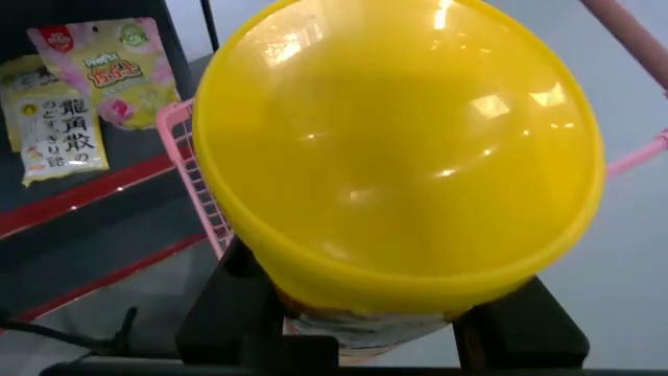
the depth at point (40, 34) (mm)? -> 499
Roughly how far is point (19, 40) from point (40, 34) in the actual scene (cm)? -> 22.1
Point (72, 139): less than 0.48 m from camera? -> no
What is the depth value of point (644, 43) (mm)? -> 402
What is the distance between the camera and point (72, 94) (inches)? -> 25.7
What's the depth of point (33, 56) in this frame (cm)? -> 66.5
